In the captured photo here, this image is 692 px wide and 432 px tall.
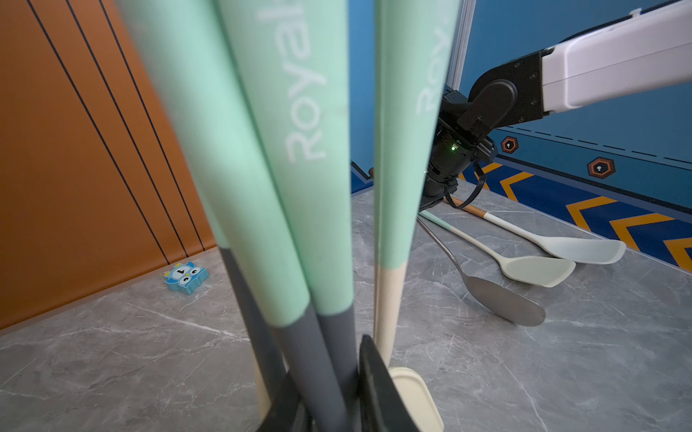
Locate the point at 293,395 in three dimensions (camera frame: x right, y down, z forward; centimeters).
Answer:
(-1.2, 4.7, 6.6)

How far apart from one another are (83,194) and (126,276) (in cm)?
17.2

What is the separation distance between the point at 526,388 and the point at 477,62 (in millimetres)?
757

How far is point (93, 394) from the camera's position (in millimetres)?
307

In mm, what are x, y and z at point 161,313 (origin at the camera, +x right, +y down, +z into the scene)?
(-295, 158, 402)

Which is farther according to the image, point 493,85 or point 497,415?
point 497,415

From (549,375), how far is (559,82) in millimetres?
325

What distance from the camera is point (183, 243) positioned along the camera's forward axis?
1.745 ft

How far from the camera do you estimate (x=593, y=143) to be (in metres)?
0.536

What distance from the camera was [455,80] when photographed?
2.432 ft

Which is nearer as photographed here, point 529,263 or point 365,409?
point 365,409

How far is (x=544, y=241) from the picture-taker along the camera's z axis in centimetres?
50.2

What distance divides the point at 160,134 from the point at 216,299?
294mm

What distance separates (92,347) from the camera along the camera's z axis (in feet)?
1.172

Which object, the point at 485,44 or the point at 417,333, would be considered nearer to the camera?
the point at 417,333

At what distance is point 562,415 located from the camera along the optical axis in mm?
274

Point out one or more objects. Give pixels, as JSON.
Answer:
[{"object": "mint handles", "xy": [299, 149]}]

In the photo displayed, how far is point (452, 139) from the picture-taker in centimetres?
31.2
